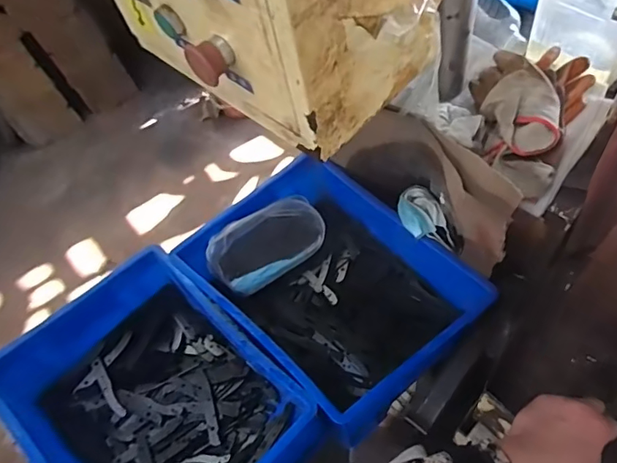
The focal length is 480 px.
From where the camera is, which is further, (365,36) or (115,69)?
(115,69)

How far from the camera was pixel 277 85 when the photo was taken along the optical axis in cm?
45.3

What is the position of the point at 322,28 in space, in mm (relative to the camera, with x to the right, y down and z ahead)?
(14, -156, 394)

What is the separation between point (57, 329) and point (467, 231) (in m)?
0.617

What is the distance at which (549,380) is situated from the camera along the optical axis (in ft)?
2.216

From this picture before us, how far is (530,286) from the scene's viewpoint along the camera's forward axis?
2.310 ft

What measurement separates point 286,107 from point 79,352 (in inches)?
22.14

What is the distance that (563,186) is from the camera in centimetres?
57.2

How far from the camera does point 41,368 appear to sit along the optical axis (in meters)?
0.773

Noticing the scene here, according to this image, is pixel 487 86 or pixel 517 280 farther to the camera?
pixel 517 280

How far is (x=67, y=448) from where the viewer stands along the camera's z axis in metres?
0.742

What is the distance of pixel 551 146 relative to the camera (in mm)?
568

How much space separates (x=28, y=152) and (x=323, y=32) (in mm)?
1951

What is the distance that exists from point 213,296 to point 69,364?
25.6 cm

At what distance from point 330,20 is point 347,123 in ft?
0.369

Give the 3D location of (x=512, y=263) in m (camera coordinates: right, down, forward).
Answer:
(0.320, 0.051, 0.719)

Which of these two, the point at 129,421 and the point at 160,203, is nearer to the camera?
the point at 129,421

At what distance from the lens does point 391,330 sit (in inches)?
29.71

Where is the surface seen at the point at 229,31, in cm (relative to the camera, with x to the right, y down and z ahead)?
(-6.3, -17.0, 45.1)

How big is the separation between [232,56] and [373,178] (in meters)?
0.351

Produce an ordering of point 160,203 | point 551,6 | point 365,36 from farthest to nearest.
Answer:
point 160,203 > point 551,6 > point 365,36

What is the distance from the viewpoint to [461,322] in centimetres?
65.2

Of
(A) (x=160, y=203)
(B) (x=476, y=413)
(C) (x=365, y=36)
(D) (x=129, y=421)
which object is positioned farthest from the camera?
(A) (x=160, y=203)
